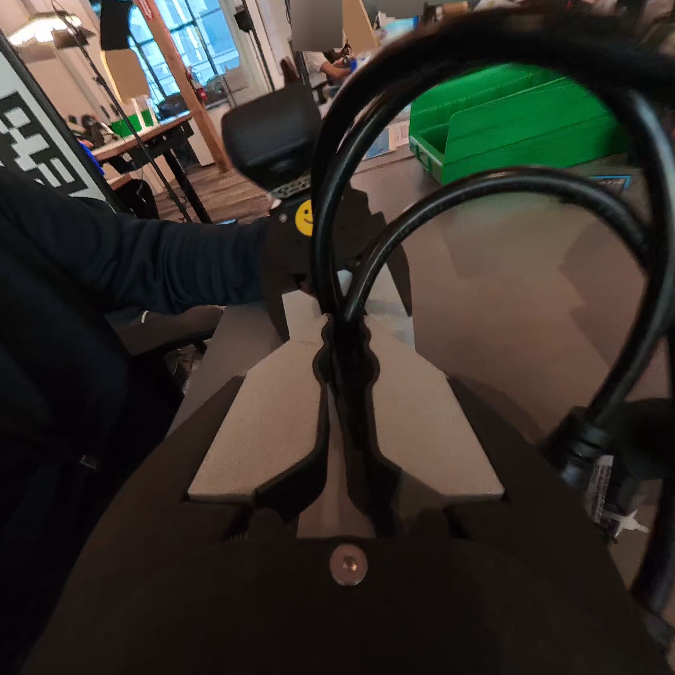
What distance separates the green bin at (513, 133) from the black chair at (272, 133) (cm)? Approximately 36.8 centimeters.
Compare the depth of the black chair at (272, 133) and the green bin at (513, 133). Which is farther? The green bin.
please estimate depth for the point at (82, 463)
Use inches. Approximately 11.5 inches.
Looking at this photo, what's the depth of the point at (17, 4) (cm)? Approximately 368.1 centimeters.
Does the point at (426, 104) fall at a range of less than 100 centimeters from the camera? Yes.
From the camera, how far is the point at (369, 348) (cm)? Approximately 10.9 centimeters.
